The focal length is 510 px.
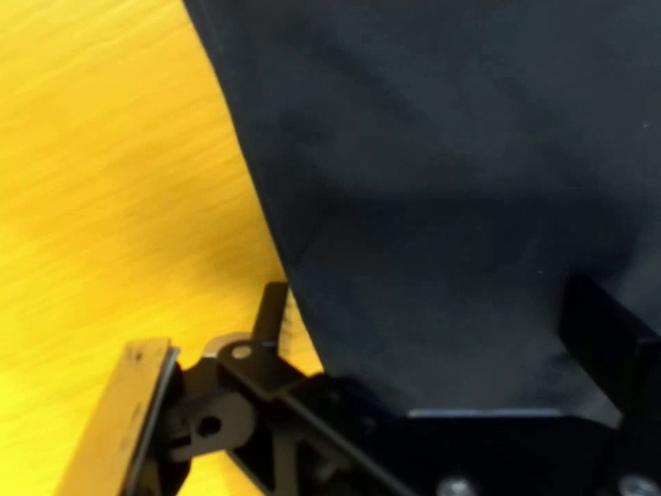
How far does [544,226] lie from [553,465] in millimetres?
83

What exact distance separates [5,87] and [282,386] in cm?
11.2

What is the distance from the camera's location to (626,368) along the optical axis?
118 mm

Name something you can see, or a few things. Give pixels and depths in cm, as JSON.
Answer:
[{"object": "dark navy fabric shirt", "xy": [483, 151], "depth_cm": 13.9}, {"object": "yellow wooden table", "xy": [71, 173], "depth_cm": 14.7}]

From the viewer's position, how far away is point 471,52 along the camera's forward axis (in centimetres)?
13.0

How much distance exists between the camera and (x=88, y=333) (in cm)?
16.6

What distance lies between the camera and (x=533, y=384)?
0.166 m

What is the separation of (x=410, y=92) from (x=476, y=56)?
0.062 ft

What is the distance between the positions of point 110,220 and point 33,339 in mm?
52

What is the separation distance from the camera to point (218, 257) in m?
0.155

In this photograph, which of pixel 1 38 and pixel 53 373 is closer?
pixel 1 38

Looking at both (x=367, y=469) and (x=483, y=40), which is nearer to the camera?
(x=367, y=469)

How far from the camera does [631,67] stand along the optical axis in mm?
131

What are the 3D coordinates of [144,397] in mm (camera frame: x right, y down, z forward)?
(-35, 28, 96)

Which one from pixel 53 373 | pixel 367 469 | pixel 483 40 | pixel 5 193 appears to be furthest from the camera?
pixel 53 373

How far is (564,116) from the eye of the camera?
0.445ft

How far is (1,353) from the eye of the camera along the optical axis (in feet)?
0.555

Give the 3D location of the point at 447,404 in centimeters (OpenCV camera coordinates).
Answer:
(4.0, 5.4, 17.2)
